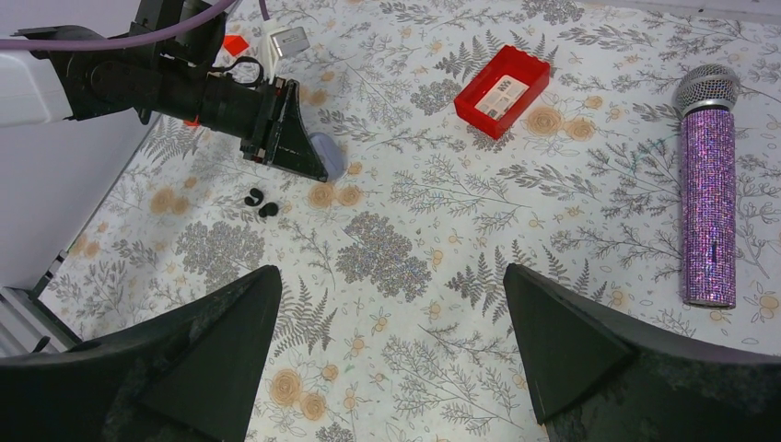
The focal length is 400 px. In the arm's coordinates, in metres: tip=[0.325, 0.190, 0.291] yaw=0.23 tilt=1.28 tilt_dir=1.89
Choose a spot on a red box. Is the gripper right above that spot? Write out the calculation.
Red box: pixel (511, 63)
Going straight down, the gripper lands at: (480, 347)
Error right in the image ≈ 0.068 m
Error up in the image ≈ 0.329 m
Image right, in the arm's axes = (cos(yaw), sin(yaw)) = (cos(0.23), sin(0.23)) = (0.974, 0.228)
Image up, in the arm's axes = (-sin(yaw), cos(yaw)) = (-0.228, 0.974)
Move = error right * image right + error up * image up = 0.068 * (0.974, 0.228) + 0.329 * (-0.228, 0.974) = (-0.009, 0.336) m
New position = tip + move = (0.325, 0.190) + (-0.009, 0.336) = (0.316, 0.526) m
Length of the move = sqrt((-0.009)^2 + 0.336^2) = 0.336 m
Lined up (within 0.02 m)? 0.336 >= 0.02, so no
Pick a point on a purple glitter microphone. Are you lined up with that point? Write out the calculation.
Purple glitter microphone: pixel (706, 94)
Going straight down, the gripper lands at: (480, 347)
Error right in the image ≈ 0.237 m
Error up in the image ≈ 0.219 m
Image right, in the arm's axes = (cos(yaw), sin(yaw)) = (cos(0.23), sin(0.23)) = (0.974, 0.228)
Image up, in the arm's axes = (-sin(yaw), cos(yaw)) = (-0.228, 0.974)
Move = error right * image right + error up * image up = 0.237 * (0.974, 0.228) + 0.219 * (-0.228, 0.974) = (0.181, 0.267) m
New position = tip + move = (0.325, 0.190) + (0.181, 0.267) = (0.506, 0.457) m
Length of the move = sqrt(0.181^2 + 0.267^2) = 0.323 m
Lined up (within 0.02 m)? 0.323 >= 0.02, so no
